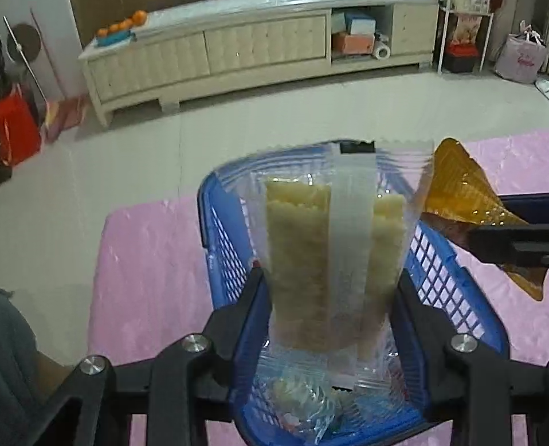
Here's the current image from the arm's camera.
Q: So which is further, point (132, 269) or point (122, 69)?
A: Point (122, 69).
Q: So which is further, point (426, 273) or point (126, 173)?
A: Point (126, 173).
Q: So which is further, point (181, 368) or point (148, 46)?
A: Point (148, 46).
Q: Range to point (439, 246) (cm)?
A: 22.0 centimetres.
